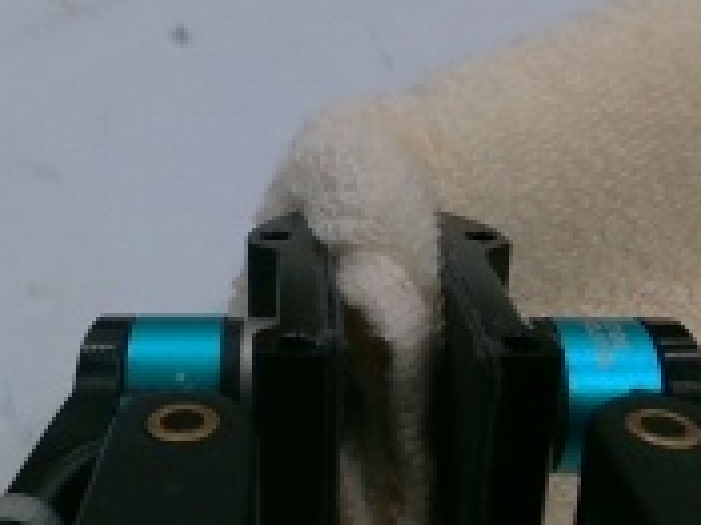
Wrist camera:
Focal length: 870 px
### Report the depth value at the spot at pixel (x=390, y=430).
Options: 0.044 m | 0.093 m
0.093 m

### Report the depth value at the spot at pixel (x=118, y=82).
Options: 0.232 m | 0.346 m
0.232 m

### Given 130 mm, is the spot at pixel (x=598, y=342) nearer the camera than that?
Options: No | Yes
Yes

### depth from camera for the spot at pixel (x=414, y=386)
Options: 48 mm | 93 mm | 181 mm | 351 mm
93 mm

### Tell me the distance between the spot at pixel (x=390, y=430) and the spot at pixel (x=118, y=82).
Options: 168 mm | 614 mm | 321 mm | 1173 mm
168 mm

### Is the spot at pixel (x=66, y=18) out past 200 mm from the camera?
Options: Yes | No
Yes

